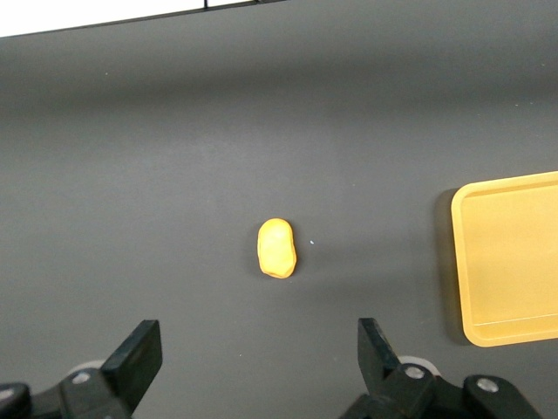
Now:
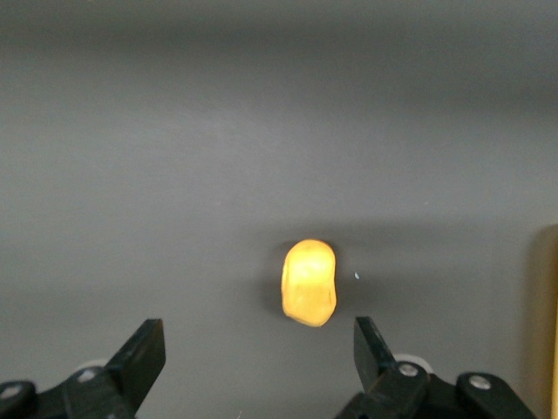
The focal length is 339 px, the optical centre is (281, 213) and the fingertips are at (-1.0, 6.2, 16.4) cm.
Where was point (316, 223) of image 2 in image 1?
[278, 208]
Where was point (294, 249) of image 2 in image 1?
[263, 226]
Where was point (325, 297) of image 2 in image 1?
[287, 255]
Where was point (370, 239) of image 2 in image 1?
[317, 215]
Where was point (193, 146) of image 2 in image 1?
[186, 163]
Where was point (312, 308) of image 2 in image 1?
[279, 264]
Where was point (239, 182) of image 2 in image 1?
[221, 185]
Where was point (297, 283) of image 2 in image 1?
[267, 248]
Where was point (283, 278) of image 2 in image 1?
[258, 247]
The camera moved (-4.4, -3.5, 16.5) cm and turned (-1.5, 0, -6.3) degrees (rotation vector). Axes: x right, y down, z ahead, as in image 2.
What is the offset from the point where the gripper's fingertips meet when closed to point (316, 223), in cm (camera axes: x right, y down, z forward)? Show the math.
Match in image 1: (278, 208)
Lens distortion: small
Without the rotation = (278, 208) rotated by (1.5, 0, 6.3) degrees = (279, 199)
Disparity in x = 279 - 316 = -37 px
Pixels from centre = 279 - 281 = -2 px
Depth = (focal length × move right - pixels from centre × move ahead) / disparity = (339 × (-4.4) - (-2) × 16.5) / (-37) = (-1491.6 - (-33)) / (-37) = -1458.6 / (-37) = 39.4 cm
Right of the camera = (x - centre x) × depth / focal length = (316 - 281) × 39.4 / 339 = 4.1 cm
Down from the camera = (y - centre y) × depth / focal length = (223 - 213) × 39.4 / 339 = 1.2 cm
From the fingertips = (right, down, depth) - fingertips = (4.1, 1.2, 39.4) - (-1.0, 6.2, 16.4) = (5.1, -5.0, 23.0) cm
If I closed now, would that point be between the fingertips? no
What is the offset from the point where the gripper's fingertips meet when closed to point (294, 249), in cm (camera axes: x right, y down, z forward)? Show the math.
Match in image 1: (263, 226)
Lens distortion: small
Without the rotation = (263, 226) rotated by (1.5, 0, 6.3) degrees = (262, 215)
Disparity in y = 215 - 249 = -34 px
Pixels from centre = 215 - 213 = 2 px
Depth = (focal length × move down - pixels from centre × move ahead) / disparity = (339 × (-3.5) - 2 × 16.5) / (-34) = (-1186.5 - 33) / (-34) = -1219.5 / (-34) = 35.9 cm
Right of the camera = (x - centre x) × depth / focal length = (294 - 281) × 35.9 / 339 = 1.4 cm
Down from the camera = (y - centre y) × depth / focal length = (249 - 213) × 35.9 / 339 = 3.8 cm
From the fingertips = (right, down, depth) - fingertips = (1.4, 3.8, 35.9) - (-1.0, 6.2, 16.4) = (2.4, -2.4, 19.5) cm
If I closed now, would that point be between the fingertips? no
